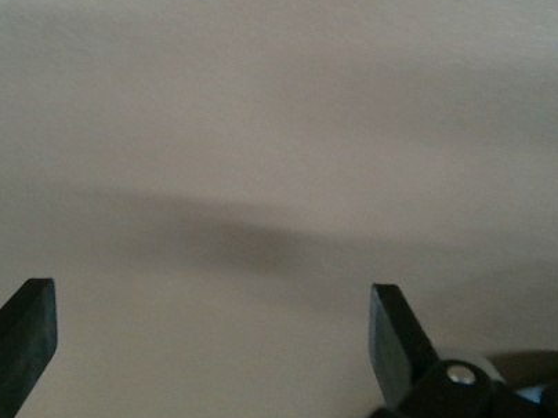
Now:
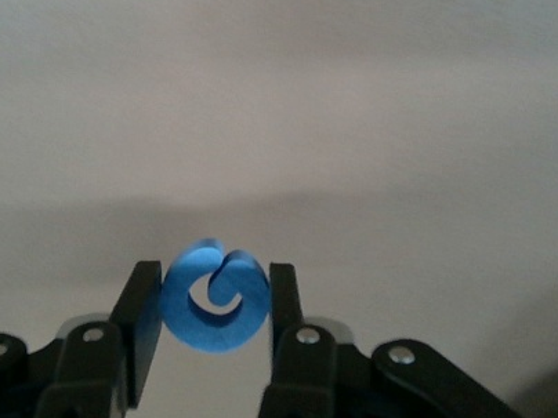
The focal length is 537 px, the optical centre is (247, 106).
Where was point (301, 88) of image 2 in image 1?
[222, 44]
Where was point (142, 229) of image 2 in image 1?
[64, 153]
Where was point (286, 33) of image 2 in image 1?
out of view
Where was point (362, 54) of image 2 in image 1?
[281, 20]
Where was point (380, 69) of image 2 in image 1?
[296, 37]
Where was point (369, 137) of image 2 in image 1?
[279, 99]
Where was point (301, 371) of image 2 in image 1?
on the gripper
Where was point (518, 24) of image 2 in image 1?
[428, 13]
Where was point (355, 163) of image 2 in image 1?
[264, 122]
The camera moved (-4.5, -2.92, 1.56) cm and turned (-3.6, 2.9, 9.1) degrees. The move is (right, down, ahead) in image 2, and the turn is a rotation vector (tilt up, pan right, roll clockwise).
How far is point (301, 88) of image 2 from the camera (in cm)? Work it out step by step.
Same point in image 1: (222, 44)
Lens distortion: small
Corrected for the turn = (222, 44) rotated by (3.6, -2.9, -9.1) degrees = (182, 16)
Disparity in x = 182 - 301 = -119 px
Pixels from centre = 182 - 247 = -65 px
Depth = (focal length * move right - pixels from centre * move ahead) / disparity = (537 * (-4.5) - (-65) * 1.56) / (-119) = (-2416.5 - (-101.4)) / (-119) = -2315.1 / (-119) = 19.5 cm
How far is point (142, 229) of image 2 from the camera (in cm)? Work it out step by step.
Same point in image 1: (64, 153)
Lens distortion: small
Corrected for the turn = (64, 153) rotated by (3.6, -2.9, -9.1) degrees = (42, 151)
Disparity in x = 42 - 142 = -100 px
Pixels from centre = 42 - 247 = -205 px
Depth = (focal length * move right - pixels from centre * move ahead) / disparity = (537 * (-4.5) - (-205) * 1.56) / (-100) = (-2416.5 - (-319.8)) / (-100) = -2096.7 / (-100) = 21.0 cm
